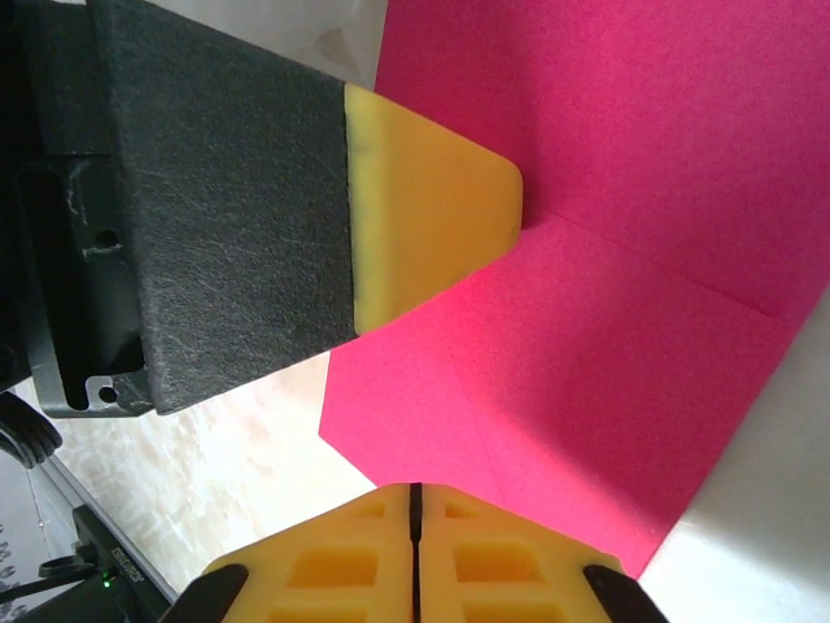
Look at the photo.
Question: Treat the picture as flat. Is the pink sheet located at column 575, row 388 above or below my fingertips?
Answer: above

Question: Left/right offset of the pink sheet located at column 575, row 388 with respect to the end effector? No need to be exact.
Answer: 0.03 m right

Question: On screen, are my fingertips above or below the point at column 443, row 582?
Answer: above

